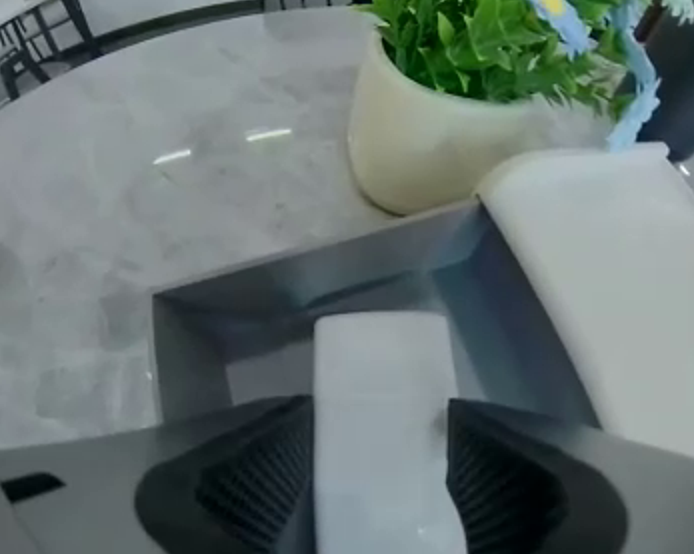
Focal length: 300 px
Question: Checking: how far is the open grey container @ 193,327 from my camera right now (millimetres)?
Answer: 128

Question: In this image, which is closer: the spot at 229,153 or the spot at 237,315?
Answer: spot at 237,315

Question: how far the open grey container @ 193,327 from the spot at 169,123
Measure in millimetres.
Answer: 209

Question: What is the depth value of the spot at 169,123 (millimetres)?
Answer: 232

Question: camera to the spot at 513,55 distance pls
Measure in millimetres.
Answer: 95

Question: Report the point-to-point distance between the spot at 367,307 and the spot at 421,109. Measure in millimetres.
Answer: 106

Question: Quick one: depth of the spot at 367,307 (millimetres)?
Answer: 163

